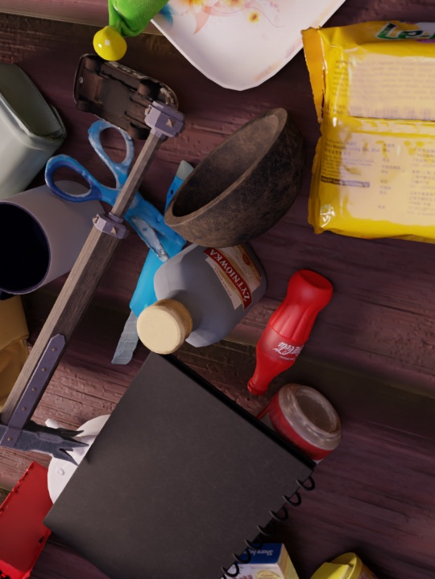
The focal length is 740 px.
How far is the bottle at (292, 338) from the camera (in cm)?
62.2
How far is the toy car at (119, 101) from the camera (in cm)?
60.7
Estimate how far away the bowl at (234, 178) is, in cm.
55.8
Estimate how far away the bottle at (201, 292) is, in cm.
56.6
